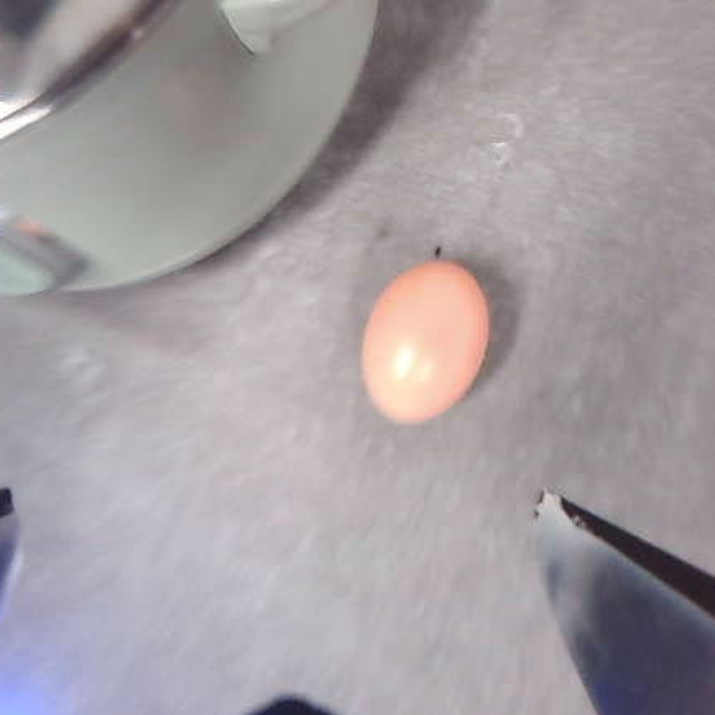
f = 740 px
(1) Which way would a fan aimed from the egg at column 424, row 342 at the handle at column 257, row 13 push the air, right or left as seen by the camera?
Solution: left
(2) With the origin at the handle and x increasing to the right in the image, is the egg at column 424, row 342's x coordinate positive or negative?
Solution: positive
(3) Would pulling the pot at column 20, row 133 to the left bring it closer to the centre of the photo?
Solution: no
